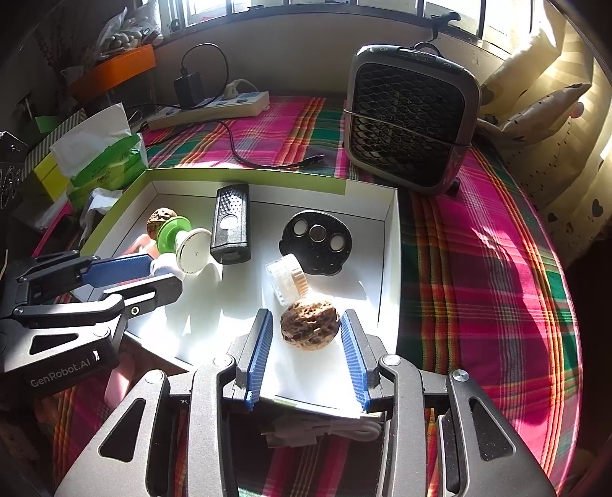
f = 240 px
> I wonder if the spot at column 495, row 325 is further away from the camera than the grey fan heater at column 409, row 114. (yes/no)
no
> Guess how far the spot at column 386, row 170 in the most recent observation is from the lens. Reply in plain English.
Close to 7.8 in.
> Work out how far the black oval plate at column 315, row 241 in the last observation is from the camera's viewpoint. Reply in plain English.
Depth: 5.9 in.
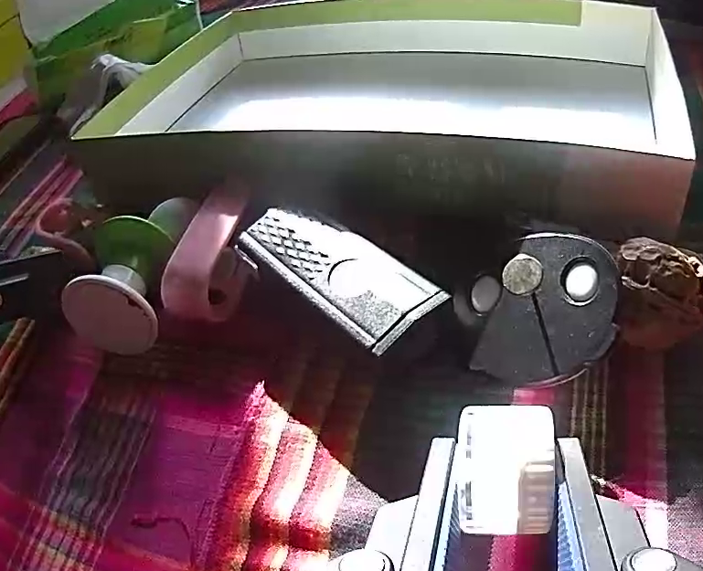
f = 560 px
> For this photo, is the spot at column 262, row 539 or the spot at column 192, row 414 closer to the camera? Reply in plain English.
It's the spot at column 262, row 539.
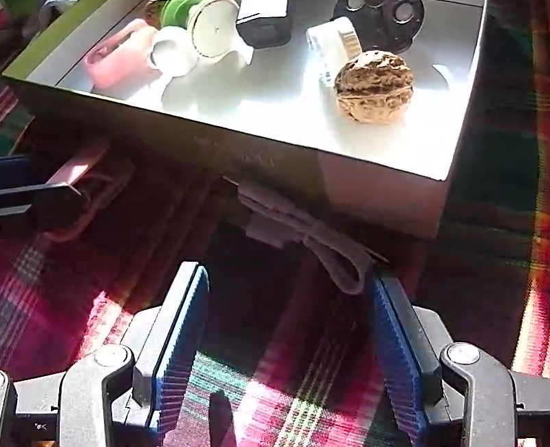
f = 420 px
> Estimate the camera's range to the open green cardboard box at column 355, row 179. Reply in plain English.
Its depth is about 4.9 in.
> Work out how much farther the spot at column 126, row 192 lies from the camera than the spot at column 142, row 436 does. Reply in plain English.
The spot at column 126, row 192 is 4.3 in farther back.
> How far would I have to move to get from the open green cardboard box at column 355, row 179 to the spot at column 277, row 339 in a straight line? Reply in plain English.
I'd say 2.2 in.
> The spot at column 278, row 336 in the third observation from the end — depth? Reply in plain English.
About 5.3 in.
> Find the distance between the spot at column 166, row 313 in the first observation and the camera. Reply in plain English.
That's 5.6 in.
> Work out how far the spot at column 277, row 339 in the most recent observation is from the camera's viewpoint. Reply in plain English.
Its depth is about 5.2 in.
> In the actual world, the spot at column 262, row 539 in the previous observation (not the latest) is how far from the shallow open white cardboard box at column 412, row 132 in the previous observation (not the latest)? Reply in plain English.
About 4.7 in.
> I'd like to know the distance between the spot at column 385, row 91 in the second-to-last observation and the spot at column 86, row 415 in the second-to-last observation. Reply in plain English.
It's about 7.6 in.
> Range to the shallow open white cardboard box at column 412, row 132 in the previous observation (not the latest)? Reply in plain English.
Maybe 6.4 in.
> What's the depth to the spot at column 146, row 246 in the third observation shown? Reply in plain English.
Close to 6.4 in.
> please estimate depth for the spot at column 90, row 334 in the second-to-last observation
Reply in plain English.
Depth: 6.7 in.
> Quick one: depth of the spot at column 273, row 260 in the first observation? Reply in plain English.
Estimated at 6.5 in.
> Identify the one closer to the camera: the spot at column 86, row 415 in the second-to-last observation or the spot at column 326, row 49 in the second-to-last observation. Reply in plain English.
The nearer one is the spot at column 86, row 415 in the second-to-last observation.
